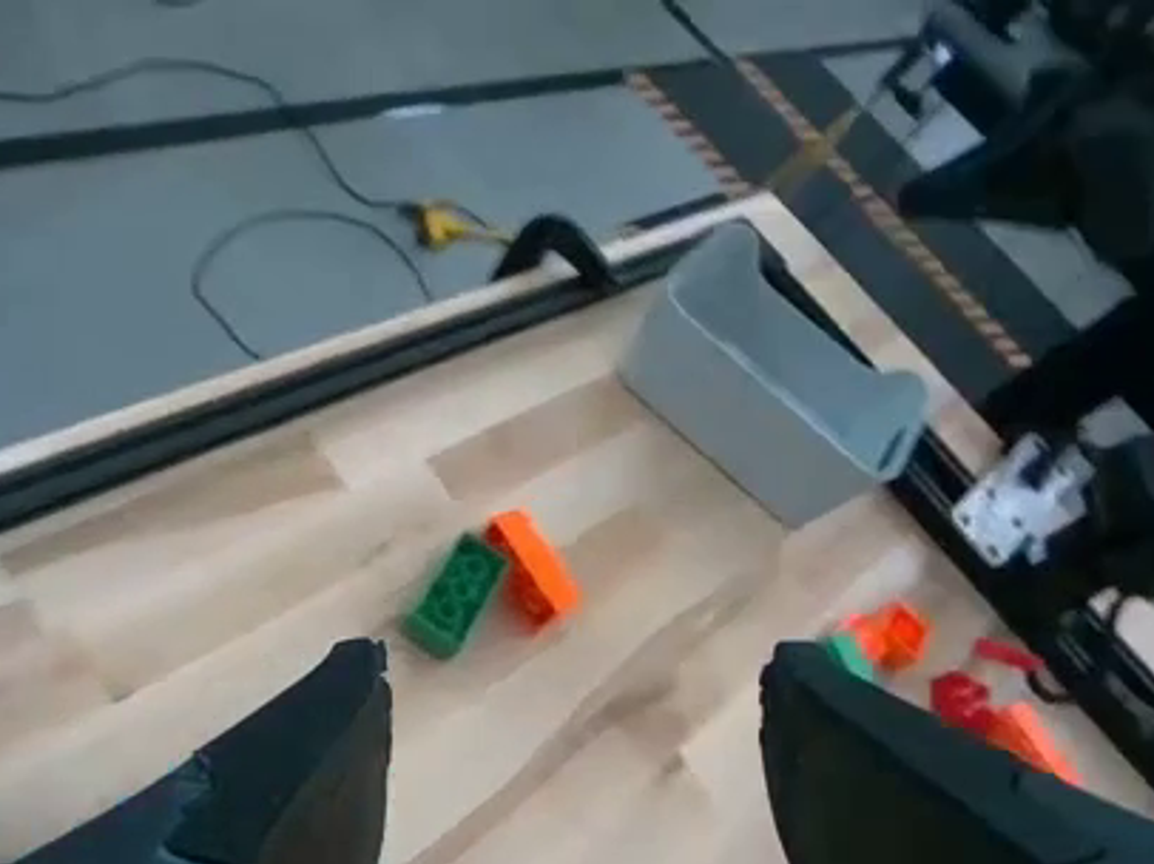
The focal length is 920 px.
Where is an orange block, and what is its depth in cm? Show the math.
Pixel: (547, 595)
Edges: (500, 516), (556, 618)
Size in the image = √((556 − 500)² + (618 − 516)²) = 116 px
Real size ≈ 6.3 cm
Distance = focal length × real size / size in the image = 920 × 6.3 / 116 = 50.0 cm
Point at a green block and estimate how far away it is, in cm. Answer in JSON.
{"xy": [439, 623], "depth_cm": 46.8}
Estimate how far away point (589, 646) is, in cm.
52.3
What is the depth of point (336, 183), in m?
1.914
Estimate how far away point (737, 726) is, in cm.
53.5
